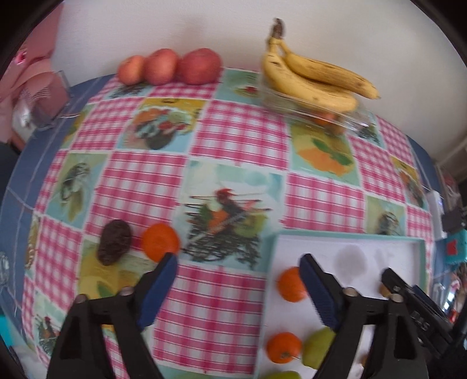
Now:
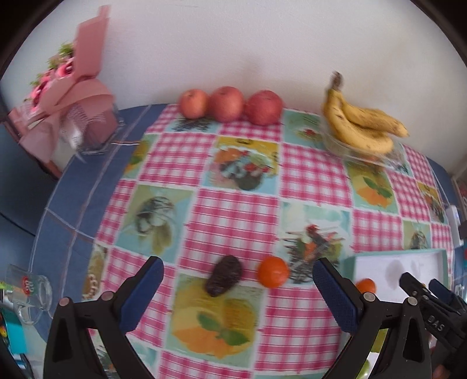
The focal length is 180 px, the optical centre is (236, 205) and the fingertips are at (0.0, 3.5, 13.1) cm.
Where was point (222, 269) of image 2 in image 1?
[107, 234]
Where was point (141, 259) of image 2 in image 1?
[60, 226]
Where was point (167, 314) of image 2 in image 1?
[75, 282]
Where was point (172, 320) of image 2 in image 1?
[79, 288]
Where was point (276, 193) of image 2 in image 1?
[185, 151]
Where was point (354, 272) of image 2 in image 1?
[272, 254]
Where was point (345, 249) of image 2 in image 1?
[272, 223]
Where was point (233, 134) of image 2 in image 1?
[162, 95]
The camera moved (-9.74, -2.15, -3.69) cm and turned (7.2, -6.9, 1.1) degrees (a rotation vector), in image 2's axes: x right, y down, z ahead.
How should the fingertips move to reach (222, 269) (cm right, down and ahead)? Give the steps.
Match in image 1: (107, 234)
Lens distortion: too large to triangulate
Depth by eye ≈ 19.3 cm
Right of the camera ≈ -1.5 cm
Down from the camera ≈ 7.3 cm
Offset = (right, down, depth) - fingertips = (-1.5, 7.3, 19.3) - (0.0, 3.5, 13.1) = (-1.5, 3.8, 6.2) cm
Would the fingertips close on that exact spot? no
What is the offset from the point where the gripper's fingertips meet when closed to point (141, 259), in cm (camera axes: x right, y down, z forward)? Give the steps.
Match in image 1: (60, 226)
Lens distortion: too large to triangulate
Depth by eye ≈ 22.6 cm
Right of the camera ≈ -13.7 cm
Down from the camera ≈ 7.9 cm
Offset = (right, down, depth) - fingertips = (-13.7, 7.9, 22.6) - (0.0, 3.5, 13.1) = (-13.7, 4.4, 9.5) cm
Would the fingertips close on that exact spot? no
